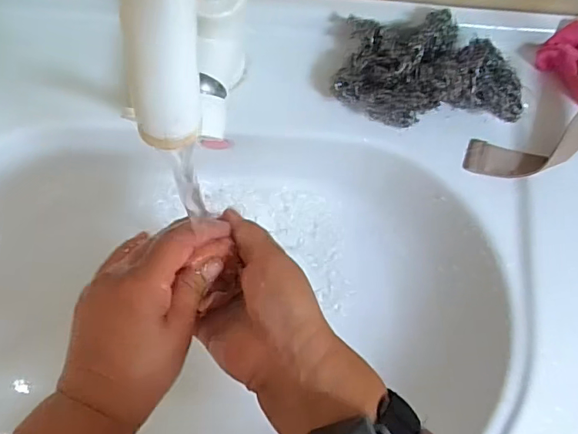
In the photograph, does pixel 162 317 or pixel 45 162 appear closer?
pixel 162 317

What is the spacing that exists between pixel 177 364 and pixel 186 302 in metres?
0.037

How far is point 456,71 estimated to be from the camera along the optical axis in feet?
1.389

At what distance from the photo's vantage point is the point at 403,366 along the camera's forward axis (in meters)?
0.492

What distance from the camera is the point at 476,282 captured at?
0.465m

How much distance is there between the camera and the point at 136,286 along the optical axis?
27.9 centimetres

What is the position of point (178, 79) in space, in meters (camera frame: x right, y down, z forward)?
(-0.033, -0.040, 0.146)

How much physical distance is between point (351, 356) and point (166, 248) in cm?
12.6

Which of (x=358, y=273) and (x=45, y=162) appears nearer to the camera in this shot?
(x=45, y=162)

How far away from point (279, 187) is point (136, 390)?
328mm

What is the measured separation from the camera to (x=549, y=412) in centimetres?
42.0

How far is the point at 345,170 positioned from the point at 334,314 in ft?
0.514

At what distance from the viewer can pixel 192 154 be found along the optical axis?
0.545m

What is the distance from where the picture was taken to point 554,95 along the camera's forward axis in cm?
47.1

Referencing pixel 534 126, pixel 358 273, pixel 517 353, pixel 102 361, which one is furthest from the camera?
pixel 358 273

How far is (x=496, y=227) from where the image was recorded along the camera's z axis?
45.9cm

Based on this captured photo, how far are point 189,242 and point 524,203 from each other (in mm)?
316

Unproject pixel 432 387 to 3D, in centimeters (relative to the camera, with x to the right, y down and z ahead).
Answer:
(13.6, 16.2, 46.9)

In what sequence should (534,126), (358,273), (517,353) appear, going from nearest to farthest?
(517,353) < (534,126) < (358,273)

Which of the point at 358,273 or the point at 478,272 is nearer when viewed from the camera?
the point at 478,272

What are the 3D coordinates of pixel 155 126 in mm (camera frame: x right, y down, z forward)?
(-41, -28, 153)

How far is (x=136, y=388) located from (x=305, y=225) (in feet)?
1.049

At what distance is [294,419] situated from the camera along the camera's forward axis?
0.268 meters
